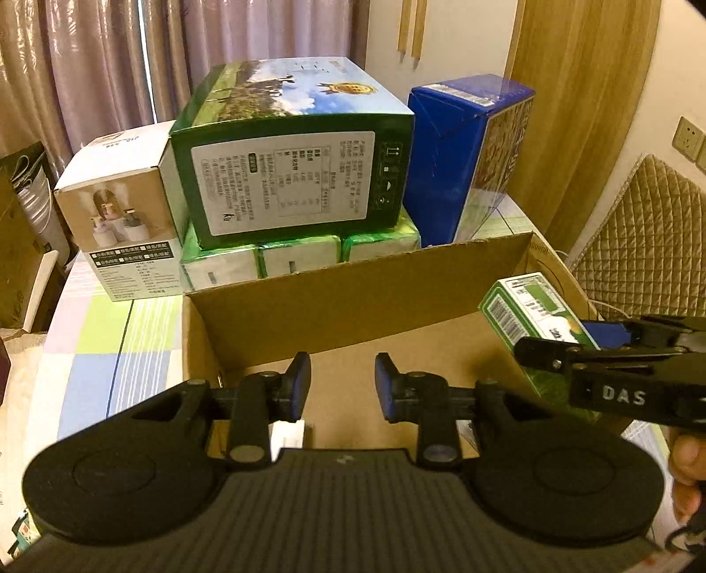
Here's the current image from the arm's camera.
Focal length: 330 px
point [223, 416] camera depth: 9.3 centimeters.
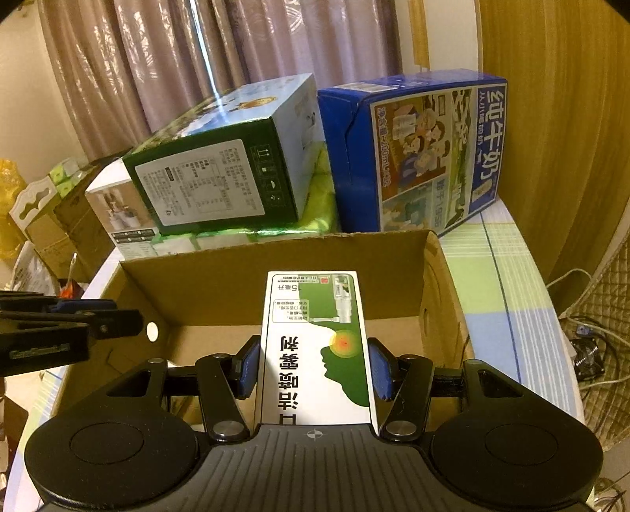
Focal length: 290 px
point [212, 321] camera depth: 35.4 centimeters.
